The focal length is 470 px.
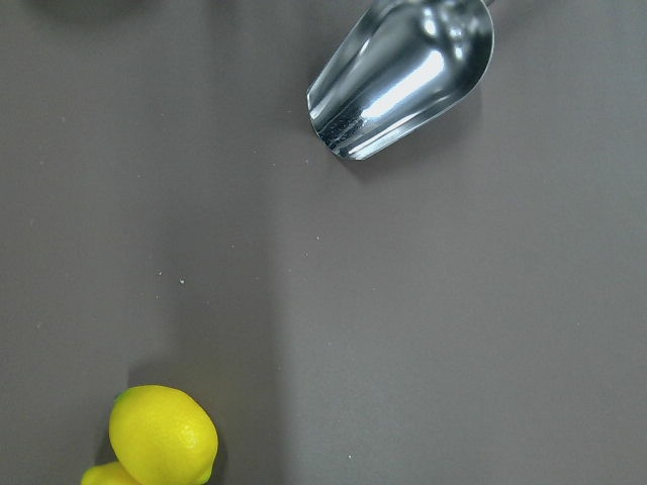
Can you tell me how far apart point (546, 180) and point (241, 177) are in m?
0.243

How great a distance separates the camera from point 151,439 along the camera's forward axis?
33.6 centimetres

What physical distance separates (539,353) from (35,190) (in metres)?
0.434

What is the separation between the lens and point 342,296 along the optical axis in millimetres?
379

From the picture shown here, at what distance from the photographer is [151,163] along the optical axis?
38.6cm

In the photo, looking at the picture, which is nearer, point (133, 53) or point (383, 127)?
point (383, 127)

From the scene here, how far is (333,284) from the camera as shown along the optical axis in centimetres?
37.9

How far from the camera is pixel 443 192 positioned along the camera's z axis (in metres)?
0.372

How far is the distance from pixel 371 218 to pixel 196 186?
14.6 cm

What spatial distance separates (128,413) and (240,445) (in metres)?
0.095

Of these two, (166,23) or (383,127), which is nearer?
(383,127)

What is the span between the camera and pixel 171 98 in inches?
15.13

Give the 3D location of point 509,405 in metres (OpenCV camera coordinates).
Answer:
(0.147, 0.131, 0.373)

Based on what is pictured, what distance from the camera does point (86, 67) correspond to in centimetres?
38.8

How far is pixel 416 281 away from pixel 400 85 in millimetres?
152

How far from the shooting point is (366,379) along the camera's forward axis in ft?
1.243

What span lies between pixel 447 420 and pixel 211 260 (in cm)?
23.1

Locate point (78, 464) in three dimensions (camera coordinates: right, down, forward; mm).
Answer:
(-209, 190, 395)

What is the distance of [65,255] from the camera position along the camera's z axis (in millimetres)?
392

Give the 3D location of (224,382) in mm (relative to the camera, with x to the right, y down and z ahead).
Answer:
(-82, 117, 386)
